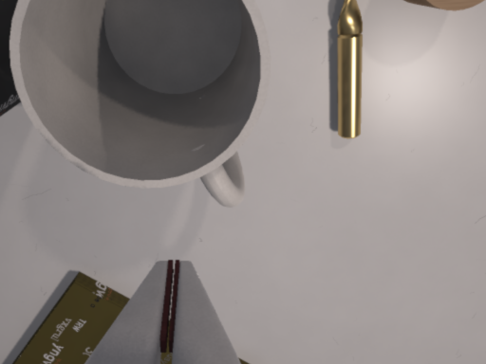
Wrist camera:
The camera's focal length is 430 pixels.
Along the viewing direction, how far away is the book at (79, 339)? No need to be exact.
It's roughly 32 cm from the lens.
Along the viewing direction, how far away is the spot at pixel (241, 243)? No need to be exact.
It's roughly 30 cm from the lens.
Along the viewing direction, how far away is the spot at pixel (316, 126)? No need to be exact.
It's roughly 26 cm from the lens.
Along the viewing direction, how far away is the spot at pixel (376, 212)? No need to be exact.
It's roughly 29 cm from the lens.
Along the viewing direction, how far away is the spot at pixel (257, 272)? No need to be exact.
It's roughly 31 cm from the lens.
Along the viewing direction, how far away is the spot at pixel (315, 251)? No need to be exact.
It's roughly 30 cm from the lens.
